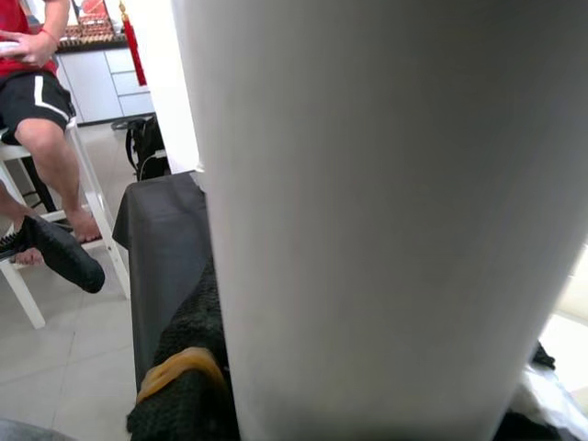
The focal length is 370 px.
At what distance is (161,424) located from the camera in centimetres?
6.2

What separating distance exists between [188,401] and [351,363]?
0.030 m

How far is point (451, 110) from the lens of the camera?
4.1cm

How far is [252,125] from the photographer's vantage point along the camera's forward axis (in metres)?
0.047

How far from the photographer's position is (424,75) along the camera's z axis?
0.131 ft

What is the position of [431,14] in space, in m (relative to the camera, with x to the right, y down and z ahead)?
(0.014, -0.021, 0.038)

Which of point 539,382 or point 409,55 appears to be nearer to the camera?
point 409,55

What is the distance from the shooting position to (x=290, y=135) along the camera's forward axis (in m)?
0.045

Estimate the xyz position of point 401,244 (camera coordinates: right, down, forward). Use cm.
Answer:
(1.3, 0.4, 4.7)

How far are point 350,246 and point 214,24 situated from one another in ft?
0.106

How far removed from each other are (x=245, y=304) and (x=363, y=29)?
0.042 meters

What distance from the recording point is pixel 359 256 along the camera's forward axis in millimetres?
48

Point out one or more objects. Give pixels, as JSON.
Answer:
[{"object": "seated person", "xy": [37, 83]}]

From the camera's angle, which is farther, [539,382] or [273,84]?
[539,382]

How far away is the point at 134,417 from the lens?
0.064 m

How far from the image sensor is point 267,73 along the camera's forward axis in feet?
0.143
